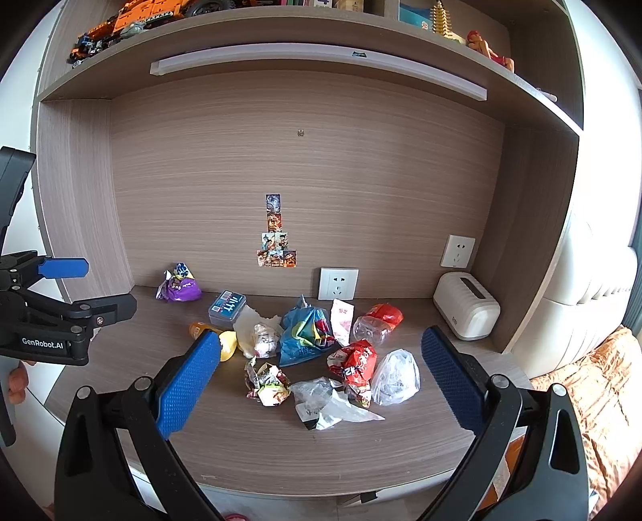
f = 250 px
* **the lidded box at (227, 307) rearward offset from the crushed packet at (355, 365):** 14 cm
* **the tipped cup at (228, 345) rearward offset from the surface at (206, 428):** 12 cm
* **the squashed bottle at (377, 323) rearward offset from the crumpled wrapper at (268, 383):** 14 cm
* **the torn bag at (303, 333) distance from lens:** 40 cm
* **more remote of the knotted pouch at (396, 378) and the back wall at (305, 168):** The back wall
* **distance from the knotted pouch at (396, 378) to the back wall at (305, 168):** 41 cm
